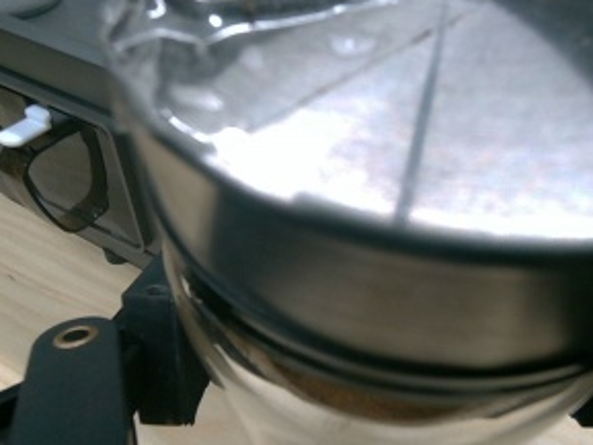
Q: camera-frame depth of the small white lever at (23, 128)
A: The distance from the camera to the small white lever at (23, 128) is 17.9cm.
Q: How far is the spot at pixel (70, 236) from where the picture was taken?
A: Along the camera's viewing axis, the spot at pixel (70, 236) is 28.6cm out.
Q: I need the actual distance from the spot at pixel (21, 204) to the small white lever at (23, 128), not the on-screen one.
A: The spot at pixel (21, 204) and the small white lever at (23, 128) sit about 14.3cm from each other.
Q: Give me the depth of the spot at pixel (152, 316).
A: The distance between the lens and the spot at pixel (152, 316) is 7.3cm.
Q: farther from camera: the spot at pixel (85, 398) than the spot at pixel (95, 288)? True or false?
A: false
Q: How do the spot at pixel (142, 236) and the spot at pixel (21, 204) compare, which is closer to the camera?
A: In the comparison between the spot at pixel (142, 236) and the spot at pixel (21, 204), the closer to the camera is the spot at pixel (142, 236).
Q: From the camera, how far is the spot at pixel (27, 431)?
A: From the viewpoint of this photo, the spot at pixel (27, 431) is 4.9cm away.
